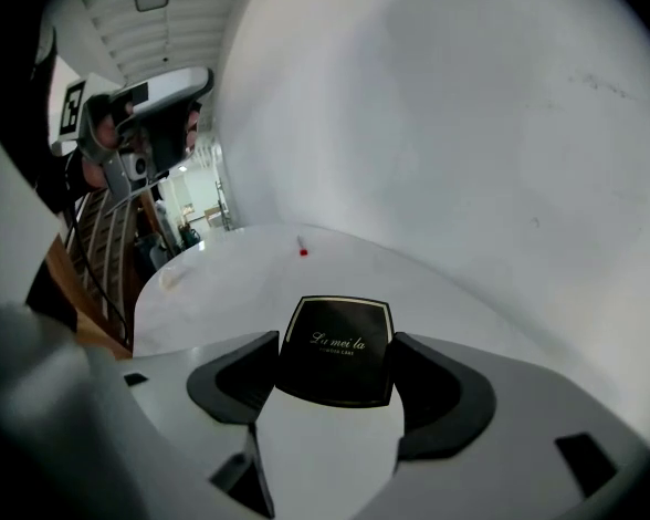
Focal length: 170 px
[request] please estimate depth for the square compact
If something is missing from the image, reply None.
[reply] 93 millimetres
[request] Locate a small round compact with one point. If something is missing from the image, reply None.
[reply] None
